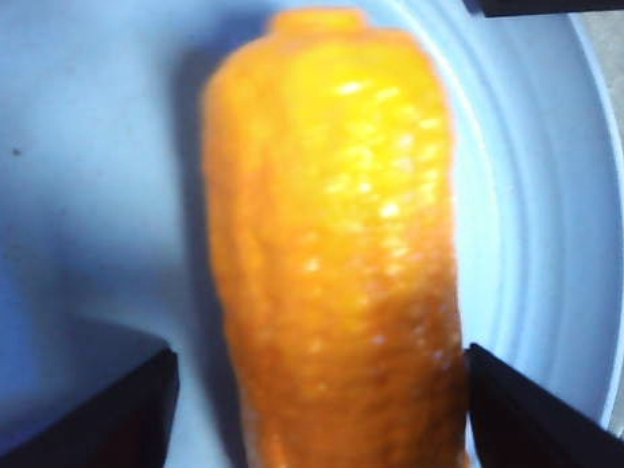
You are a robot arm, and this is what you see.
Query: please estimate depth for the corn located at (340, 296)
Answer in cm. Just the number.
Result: 10
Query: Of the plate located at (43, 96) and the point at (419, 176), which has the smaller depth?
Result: point at (419, 176)
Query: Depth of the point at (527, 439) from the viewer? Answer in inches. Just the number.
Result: 4
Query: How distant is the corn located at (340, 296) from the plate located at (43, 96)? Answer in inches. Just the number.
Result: 3
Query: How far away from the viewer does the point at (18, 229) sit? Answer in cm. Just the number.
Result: 13
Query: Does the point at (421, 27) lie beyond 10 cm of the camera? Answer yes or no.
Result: Yes
